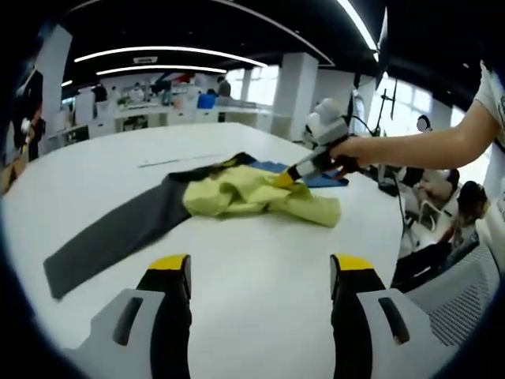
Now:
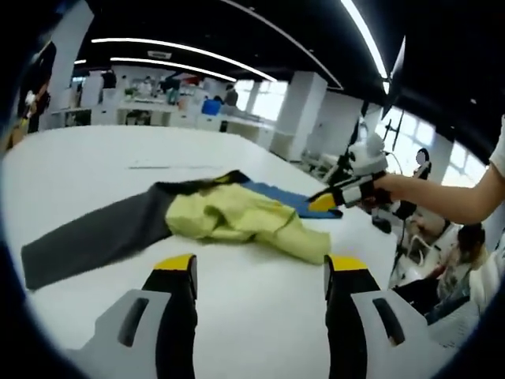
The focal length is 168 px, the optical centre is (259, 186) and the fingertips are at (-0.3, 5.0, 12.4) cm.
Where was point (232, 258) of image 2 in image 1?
[249, 229]
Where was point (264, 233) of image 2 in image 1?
[277, 203]
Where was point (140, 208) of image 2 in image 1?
[157, 199]
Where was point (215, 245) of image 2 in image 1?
[233, 219]
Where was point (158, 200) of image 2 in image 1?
[172, 189]
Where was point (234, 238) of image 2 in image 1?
[250, 211]
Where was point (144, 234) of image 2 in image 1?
[165, 220]
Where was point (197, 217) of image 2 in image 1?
[213, 196]
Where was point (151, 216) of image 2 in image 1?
[169, 204]
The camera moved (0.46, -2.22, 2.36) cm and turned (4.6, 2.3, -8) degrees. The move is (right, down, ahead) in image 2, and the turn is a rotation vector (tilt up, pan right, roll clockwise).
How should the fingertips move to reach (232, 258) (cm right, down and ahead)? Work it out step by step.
In image 1: (249, 229)
Lens distortion: too large to triangulate
Depth: about 23.0 cm
Right of the camera: about -4.0 cm
Down from the camera: about 10.7 cm
Offset = (right, down, depth) - fingertips = (-4.0, 10.7, 23.0) - (-0.3, 5.0, 12.4) = (-3.7, 5.7, 10.6) cm
Is that point where the fingertips would close? no
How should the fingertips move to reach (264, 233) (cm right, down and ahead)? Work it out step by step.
In image 1: (277, 203)
Lens distortion: too large to triangulate
Depth: about 25.6 cm
Right of the camera: about 0.7 cm
Down from the camera: about 7.5 cm
Offset = (right, down, depth) - fingertips = (0.7, 7.5, 25.6) - (-0.3, 5.0, 12.4) = (1.0, 2.5, 13.2) cm
Is that point where the fingertips would close? no
